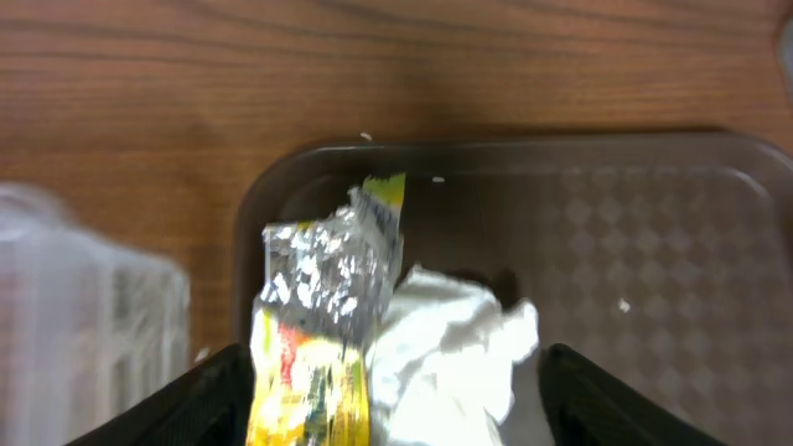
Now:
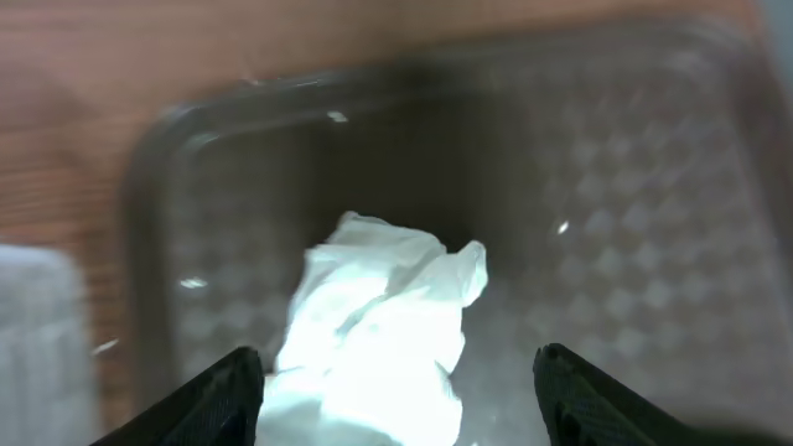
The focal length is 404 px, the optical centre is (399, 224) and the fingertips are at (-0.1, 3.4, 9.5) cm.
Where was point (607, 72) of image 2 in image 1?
[675, 173]
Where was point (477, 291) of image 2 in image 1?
[528, 351]
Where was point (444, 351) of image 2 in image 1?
[493, 400]
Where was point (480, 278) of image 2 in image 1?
[530, 338]
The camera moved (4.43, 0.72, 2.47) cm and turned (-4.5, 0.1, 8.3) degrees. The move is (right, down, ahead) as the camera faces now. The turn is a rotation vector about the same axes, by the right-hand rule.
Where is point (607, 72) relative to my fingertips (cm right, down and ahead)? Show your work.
Same point in image 1: (675, 173)
Lens distortion: small
Without the rotation = (675, 173) rotated by (4.5, -0.1, -8.3) degrees = (666, 100)
Disparity in x = 666 - 607 = 59 px
Pixels from centre = 666 - 399 = 267 px
Depth = (focal length × move right - pixels from centre × move ahead) / disparity = (404 × 4.43 - 267 × 2.47) / 59 = (1789.72 - 659.49) / 59 = 1130.23 / 59 = 19.2 cm
Right of the camera = (x - centre x) × depth / focal length = (607 - 399) × 19.2 / 404 = 9.9 cm
Down from the camera = (y - centre y) × depth / focal length = (72 - 224) × 19.2 / 404 = -7.2 cm
From the fingertips = (right, down, depth) - fingertips = (9.9, -7.2, 19.2) - (-0.1, 3.4, 9.5) = (10.0, -10.6, 9.7) cm
Between the fingers? no
